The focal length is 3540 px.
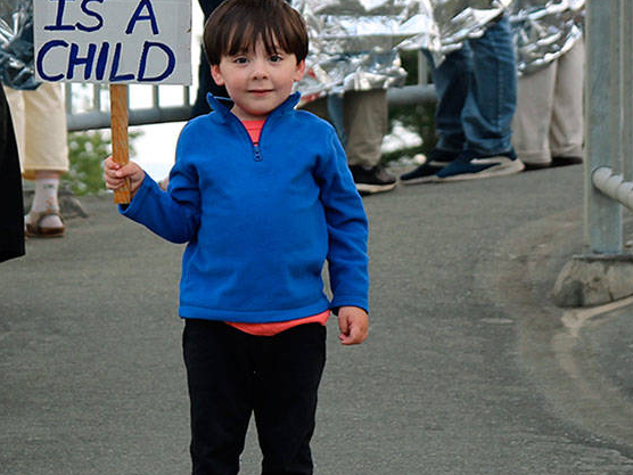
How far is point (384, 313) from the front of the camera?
10365 millimetres

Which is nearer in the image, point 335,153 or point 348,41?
point 335,153

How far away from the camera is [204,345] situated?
6242 millimetres

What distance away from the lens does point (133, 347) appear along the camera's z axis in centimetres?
984

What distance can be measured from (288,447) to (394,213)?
22.4ft

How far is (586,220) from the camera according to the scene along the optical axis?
10.4 meters

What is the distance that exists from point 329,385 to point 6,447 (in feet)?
3.81

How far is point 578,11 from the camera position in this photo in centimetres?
1560

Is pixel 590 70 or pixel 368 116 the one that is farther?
pixel 368 116

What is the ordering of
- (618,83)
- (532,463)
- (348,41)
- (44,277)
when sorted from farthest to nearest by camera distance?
(348,41)
(44,277)
(618,83)
(532,463)

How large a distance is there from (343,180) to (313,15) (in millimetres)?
7985

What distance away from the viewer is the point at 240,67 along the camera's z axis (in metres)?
6.13

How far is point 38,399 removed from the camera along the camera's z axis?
8.99 metres

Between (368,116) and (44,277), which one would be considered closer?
(44,277)

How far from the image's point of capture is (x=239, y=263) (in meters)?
6.16

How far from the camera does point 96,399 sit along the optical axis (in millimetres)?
8961

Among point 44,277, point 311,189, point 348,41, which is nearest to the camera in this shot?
point 311,189

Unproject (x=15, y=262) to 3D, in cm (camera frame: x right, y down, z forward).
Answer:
(-103, 9, 1205)

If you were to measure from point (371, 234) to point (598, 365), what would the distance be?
2868mm

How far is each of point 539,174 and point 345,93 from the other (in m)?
0.86

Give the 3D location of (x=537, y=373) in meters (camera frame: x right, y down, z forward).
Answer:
(0.58, 0.36, 9.37)

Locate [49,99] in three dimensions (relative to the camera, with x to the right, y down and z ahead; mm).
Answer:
(-998, -515, 13211)

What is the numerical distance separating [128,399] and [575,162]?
6.64 meters
